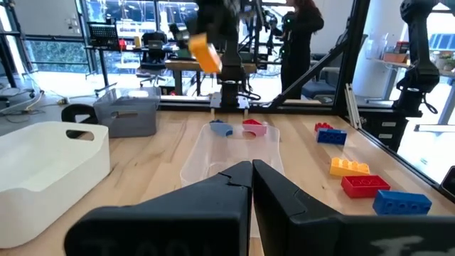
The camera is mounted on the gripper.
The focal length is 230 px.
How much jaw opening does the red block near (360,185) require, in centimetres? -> 3.7 cm
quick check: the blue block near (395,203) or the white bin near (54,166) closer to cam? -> the blue block
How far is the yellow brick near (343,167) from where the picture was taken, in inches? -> 17.0 in
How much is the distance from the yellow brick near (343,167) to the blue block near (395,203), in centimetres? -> 10.9 cm
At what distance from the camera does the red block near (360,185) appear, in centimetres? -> 37.4 cm
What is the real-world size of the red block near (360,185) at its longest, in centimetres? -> 7.3 cm
